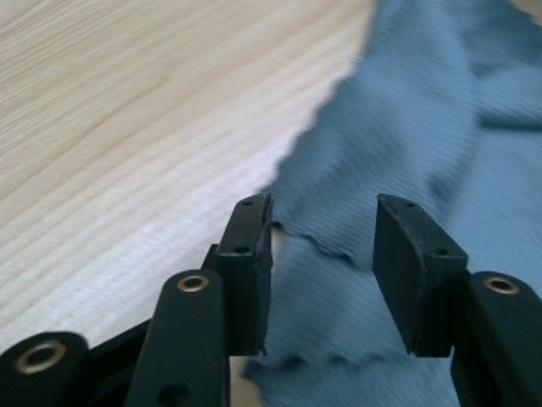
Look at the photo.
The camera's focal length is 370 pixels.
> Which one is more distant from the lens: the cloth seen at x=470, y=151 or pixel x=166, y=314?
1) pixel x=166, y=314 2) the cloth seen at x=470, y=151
2)
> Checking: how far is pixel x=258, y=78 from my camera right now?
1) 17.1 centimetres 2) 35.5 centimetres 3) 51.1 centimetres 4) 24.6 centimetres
1)
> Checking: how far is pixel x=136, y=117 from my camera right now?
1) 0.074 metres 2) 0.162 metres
2)
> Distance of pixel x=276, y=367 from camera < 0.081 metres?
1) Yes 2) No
2)
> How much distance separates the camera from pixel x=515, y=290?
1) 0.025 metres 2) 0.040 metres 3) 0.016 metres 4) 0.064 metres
4)
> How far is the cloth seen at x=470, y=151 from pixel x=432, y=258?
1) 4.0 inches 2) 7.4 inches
1)
